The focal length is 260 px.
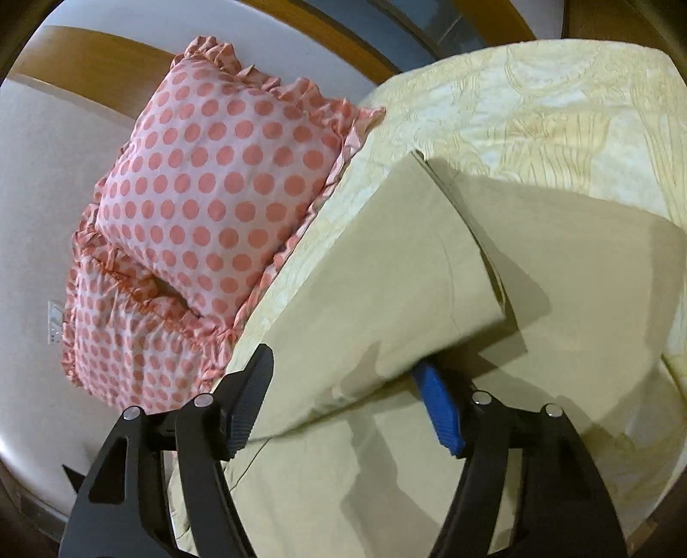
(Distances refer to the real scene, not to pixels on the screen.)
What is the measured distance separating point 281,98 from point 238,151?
0.127 m

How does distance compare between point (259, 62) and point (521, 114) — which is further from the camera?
point (259, 62)

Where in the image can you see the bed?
(537,99)

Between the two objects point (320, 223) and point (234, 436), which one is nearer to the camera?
point (234, 436)

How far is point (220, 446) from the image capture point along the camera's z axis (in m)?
0.060

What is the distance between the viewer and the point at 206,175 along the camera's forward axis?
0.312 meters

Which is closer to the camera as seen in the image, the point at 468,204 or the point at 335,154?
the point at 468,204

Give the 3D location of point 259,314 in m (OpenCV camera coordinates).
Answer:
(-0.118, 0.047, 0.357)

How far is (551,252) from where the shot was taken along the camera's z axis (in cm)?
8.9

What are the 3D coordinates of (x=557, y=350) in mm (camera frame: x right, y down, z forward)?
(82, 26, 74)

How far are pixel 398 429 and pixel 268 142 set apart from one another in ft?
1.142

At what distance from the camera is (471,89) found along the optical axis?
0.175 m

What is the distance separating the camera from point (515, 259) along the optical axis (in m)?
0.104

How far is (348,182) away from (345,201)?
0.116ft

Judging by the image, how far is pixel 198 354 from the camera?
1.457 ft

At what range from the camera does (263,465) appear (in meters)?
0.186

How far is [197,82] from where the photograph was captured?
0.911 ft

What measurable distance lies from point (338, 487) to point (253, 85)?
543 millimetres
